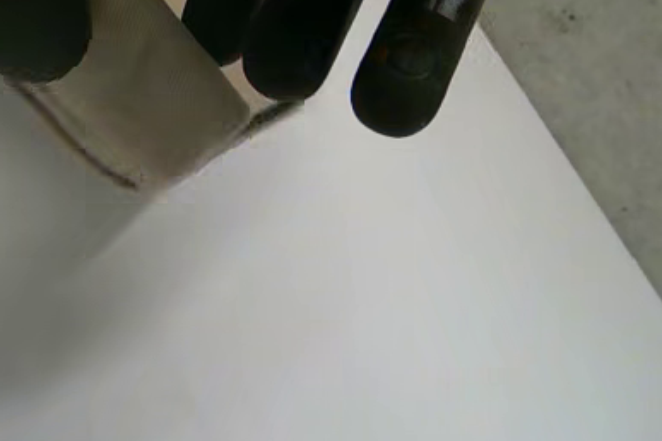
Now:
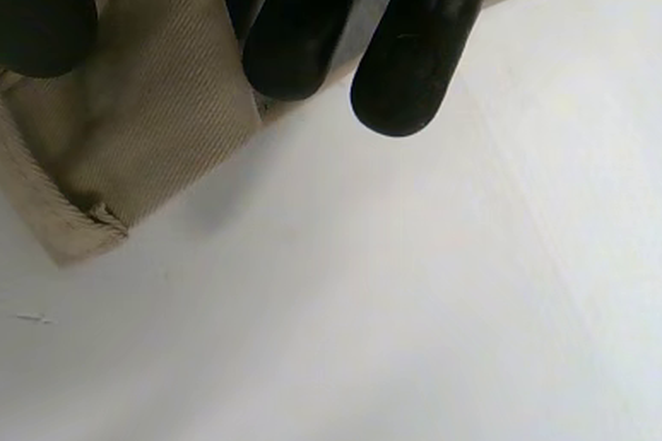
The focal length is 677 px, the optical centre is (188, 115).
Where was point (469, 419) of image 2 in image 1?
out of view
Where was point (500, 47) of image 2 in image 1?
[239, 372]
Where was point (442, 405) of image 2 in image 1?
out of view
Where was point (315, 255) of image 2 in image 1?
out of view
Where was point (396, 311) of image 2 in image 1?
out of view
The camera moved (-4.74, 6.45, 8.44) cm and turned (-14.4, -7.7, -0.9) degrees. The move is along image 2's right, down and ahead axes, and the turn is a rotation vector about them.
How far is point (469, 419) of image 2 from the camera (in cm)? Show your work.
Match in image 1: out of view, so can't triangulate
Depth by eye ≈ 19.5 cm
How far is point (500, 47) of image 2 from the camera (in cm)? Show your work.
Match in image 1: (239, 372)
Lens distortion: small
With the camera's turn undone = (239, 372) rotated by (14.4, 7.7, 0.9) degrees = (324, 195)
Shift in x = 324 - 500 = -176 px
Pixels from centre = 324 - 188 = 136 px
Depth = (focal length · move right - pixels from centre · move ahead) / shift = (677 · (-4.74) - 136 · 8.44) / (-176) = (-3208.98 - 1147.84) / (-176) = -4356.82 / (-176) = 24.8 cm
